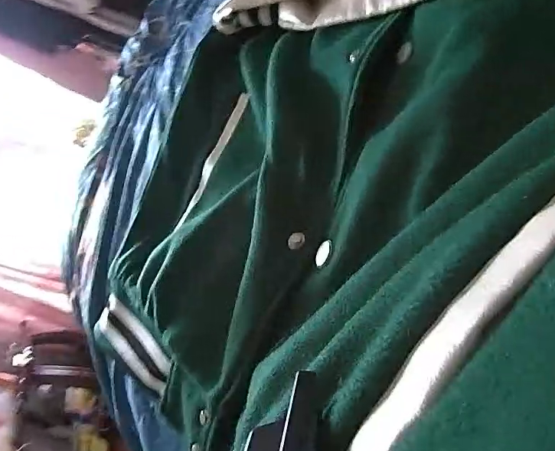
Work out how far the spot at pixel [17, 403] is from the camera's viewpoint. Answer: Around 156.1 cm.
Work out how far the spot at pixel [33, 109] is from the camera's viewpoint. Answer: Around 168.5 cm.
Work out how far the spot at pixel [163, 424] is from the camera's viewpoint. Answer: Around 32.7 cm.
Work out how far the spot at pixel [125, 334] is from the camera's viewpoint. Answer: Around 36.7 cm.
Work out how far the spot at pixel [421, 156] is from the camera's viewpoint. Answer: Around 17.7 cm.
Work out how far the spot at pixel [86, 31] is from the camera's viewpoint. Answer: Around 156.1 cm.
